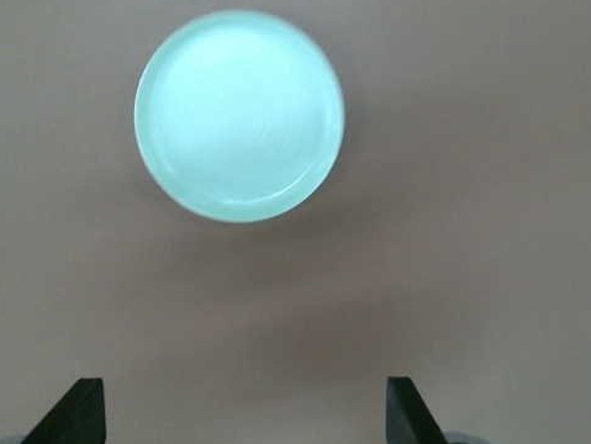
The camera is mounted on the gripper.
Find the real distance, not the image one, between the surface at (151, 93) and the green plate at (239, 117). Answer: ~8.0 cm
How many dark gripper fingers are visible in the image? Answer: Two dark gripper fingers are visible.
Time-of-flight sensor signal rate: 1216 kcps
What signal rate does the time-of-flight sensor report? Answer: The time-of-flight sensor reports a signal rate of 1216 kcps.
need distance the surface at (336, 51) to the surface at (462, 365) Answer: ~36.2 cm
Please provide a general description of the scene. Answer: A round, pale turquoise item resembling a plate rests on a plain greyish-brown surface, with soft shadows falling across it. Two dark gripper fingers are visible at the lower edge of the view. The rest of the surface appears empty.
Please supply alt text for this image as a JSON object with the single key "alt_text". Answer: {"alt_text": "A pale turquoise plate on a plain greyish-brown surface, viewed from above a robotic gripper."}
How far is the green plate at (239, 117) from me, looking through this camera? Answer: ~42.7 cm
